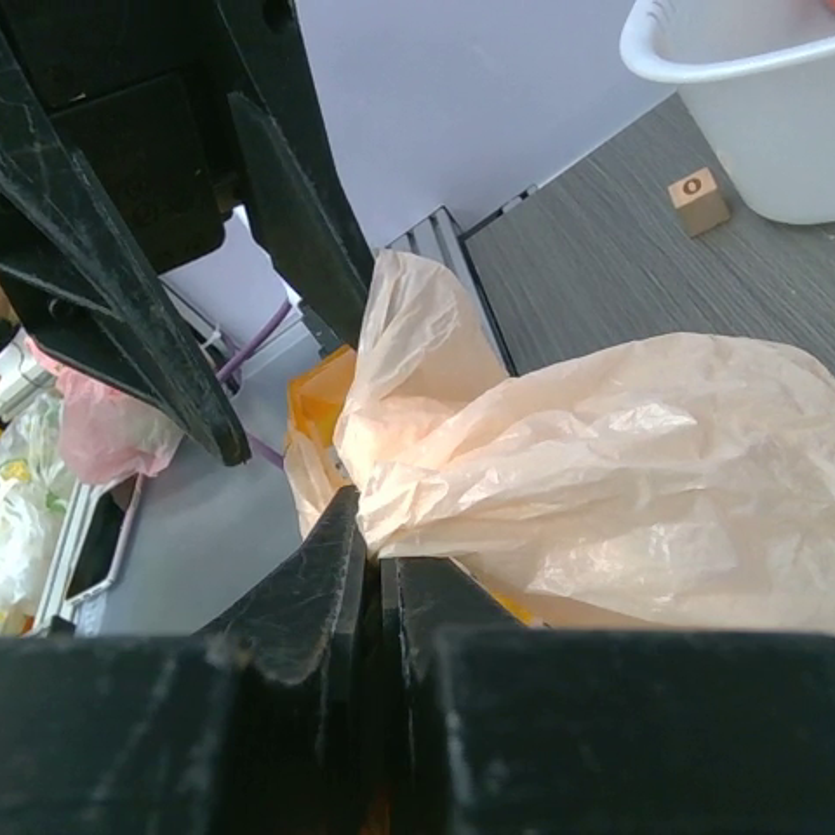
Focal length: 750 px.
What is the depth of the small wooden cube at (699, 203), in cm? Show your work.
Physical size: about 3.9 cm
Edges: (686, 177), (711, 227)
Size in pixels = sqrt((711 - 686)^2 + (227 - 177)^2) = 56 px
Depth = focal length * physical size / size in pixels = 750 * 3.9 / 56 = 52.2 cm
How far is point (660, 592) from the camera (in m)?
0.106
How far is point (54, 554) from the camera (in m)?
0.887
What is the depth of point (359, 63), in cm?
70.0
